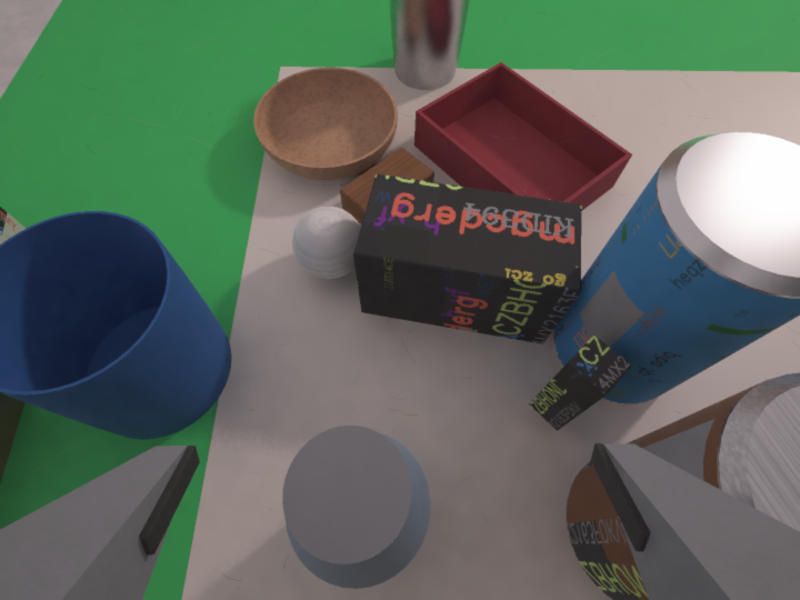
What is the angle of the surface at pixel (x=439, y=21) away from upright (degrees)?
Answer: 2°.
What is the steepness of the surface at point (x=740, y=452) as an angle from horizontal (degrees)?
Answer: 45°.
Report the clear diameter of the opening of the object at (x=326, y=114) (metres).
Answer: 0.09 m.
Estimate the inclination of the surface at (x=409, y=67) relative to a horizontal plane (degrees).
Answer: 85°.
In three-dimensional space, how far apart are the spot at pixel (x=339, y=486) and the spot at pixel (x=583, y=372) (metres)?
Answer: 0.11 m.
